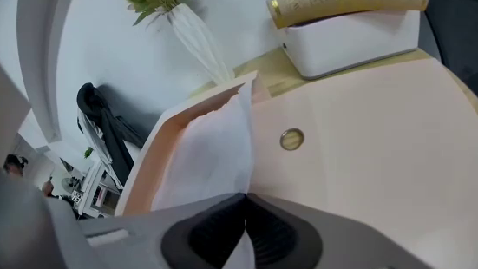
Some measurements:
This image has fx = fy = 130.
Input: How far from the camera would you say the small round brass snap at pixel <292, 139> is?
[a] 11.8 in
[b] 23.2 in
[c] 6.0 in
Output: c
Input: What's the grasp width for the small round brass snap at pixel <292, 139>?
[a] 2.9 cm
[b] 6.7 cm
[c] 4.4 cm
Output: a
